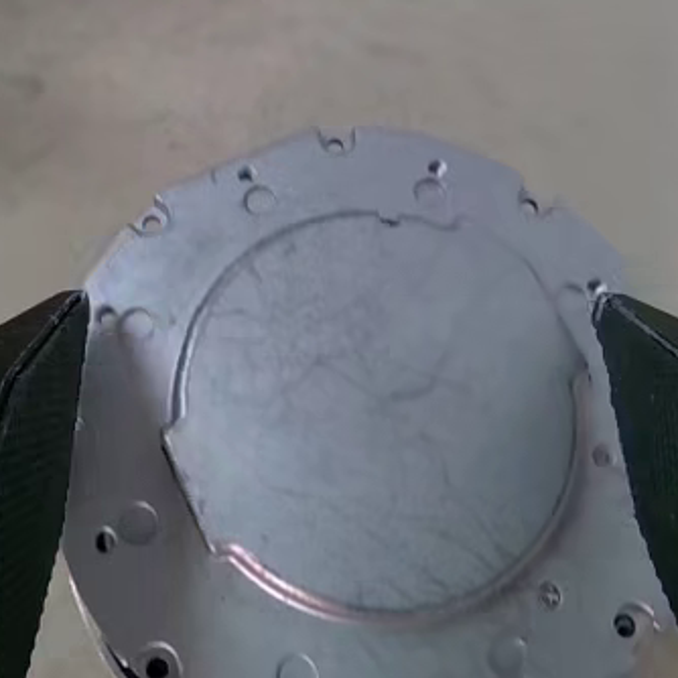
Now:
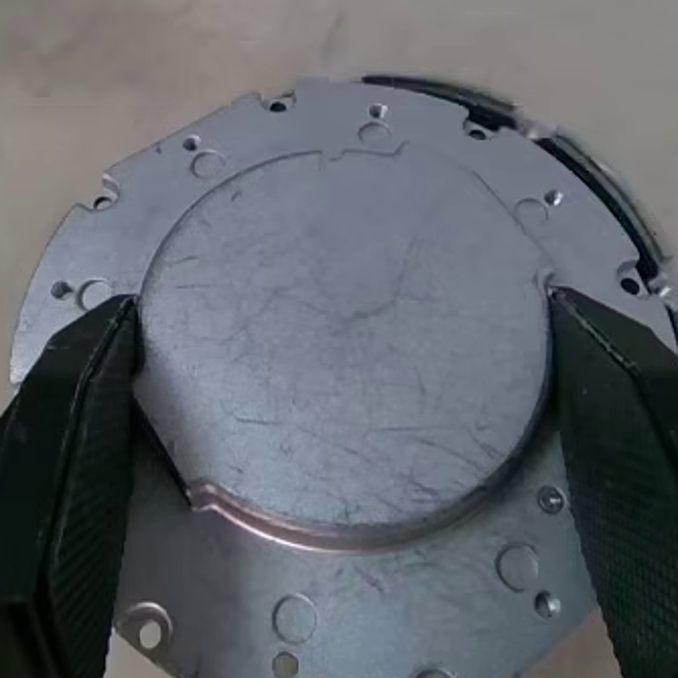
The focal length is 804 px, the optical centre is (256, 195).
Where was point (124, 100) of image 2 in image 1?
[92, 210]
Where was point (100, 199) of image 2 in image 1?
moved
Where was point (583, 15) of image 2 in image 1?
[552, 133]
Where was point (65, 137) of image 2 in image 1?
[31, 247]
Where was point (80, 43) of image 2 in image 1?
[48, 148]
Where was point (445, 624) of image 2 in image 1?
out of view
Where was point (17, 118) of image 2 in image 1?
out of view
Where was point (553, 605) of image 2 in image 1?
out of view
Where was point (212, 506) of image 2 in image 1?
moved
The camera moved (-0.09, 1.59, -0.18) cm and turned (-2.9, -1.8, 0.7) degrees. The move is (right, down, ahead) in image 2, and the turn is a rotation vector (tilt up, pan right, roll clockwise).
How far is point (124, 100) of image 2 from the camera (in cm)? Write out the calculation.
Same point in image 1: (92, 210)
Lens distortion: small
Corrected for the turn = (92, 210) rotated by (2.9, 1.8, -0.7) degrees = (118, 171)
Parallax in y = 171 − 100 = 71 px
Pixels from centre = 171 − 195 = -24 px
Depth = (focal length × move down − pixels from centre × move ahead) ÷ parallax = (804 × 1.59 − (-24) × (-0.18)) ÷ 71 = (1278.36 − 4.32) ÷ 71 = 1274.04 ÷ 71 = 17.9 cm
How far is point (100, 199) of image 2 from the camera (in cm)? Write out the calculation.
Same point in image 1: it moved, so can't triangulate
Depth by eye ≈ 11.6 cm
